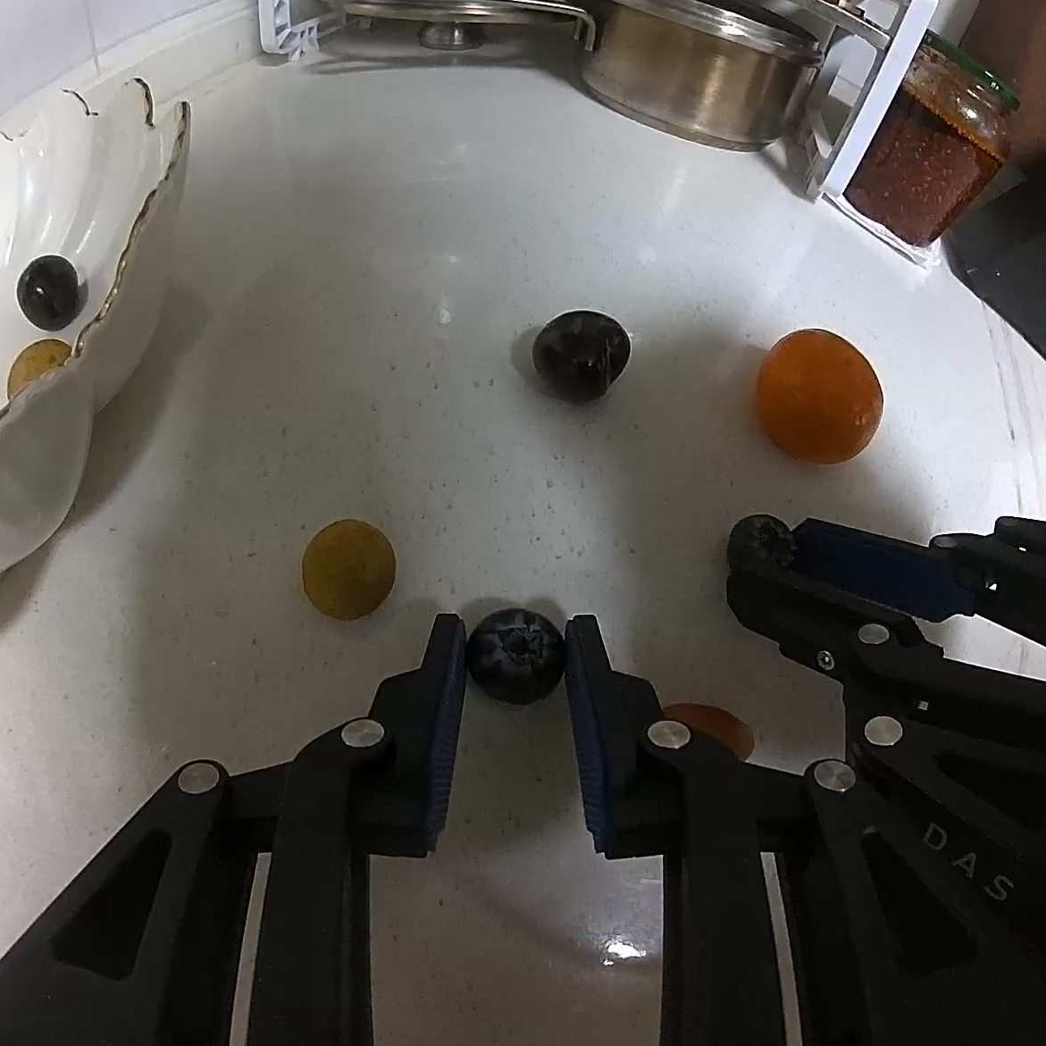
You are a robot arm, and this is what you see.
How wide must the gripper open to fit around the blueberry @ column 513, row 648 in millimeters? Approx. 22 mm
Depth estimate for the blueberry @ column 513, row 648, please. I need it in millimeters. Approx. 114 mm
